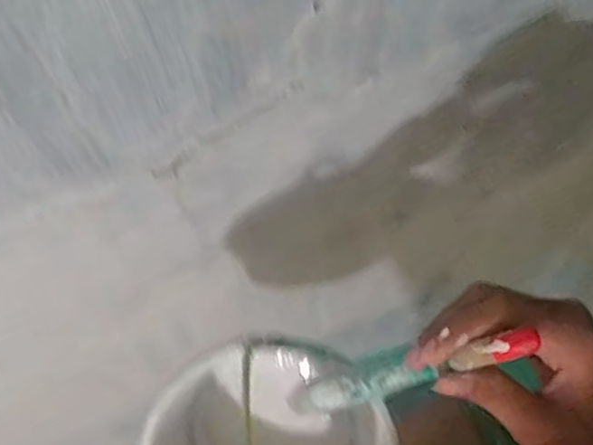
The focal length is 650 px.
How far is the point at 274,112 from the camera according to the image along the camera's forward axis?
521 mm

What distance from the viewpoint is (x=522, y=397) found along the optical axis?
1.050ft

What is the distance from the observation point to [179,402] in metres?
0.47

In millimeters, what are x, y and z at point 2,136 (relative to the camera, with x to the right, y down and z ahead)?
(-191, -56, 430)

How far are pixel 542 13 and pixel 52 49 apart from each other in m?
0.39

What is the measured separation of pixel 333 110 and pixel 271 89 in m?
0.08

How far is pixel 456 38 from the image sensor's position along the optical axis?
51.8 centimetres

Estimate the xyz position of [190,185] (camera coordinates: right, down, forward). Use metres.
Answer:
(-0.090, -0.031, 0.558)

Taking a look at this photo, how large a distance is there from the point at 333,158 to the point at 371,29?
0.556 feet

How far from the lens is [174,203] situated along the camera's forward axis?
1.881 ft

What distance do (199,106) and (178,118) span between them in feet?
0.06

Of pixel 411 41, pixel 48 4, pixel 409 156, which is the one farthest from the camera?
pixel 409 156

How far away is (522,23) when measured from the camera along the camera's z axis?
1.786 ft

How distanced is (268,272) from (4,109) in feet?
1.40

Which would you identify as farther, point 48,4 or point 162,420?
point 162,420

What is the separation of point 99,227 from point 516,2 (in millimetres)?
390

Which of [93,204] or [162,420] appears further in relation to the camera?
[93,204]

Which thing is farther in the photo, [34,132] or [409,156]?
[409,156]

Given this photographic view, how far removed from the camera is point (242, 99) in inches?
19.22

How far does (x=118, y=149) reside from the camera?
19.23 inches

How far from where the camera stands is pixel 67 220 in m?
0.54

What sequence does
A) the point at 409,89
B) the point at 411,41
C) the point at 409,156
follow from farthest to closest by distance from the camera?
the point at 409,156
the point at 409,89
the point at 411,41

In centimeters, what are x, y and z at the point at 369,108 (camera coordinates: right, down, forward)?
(6.3, -9.8, 56.5)
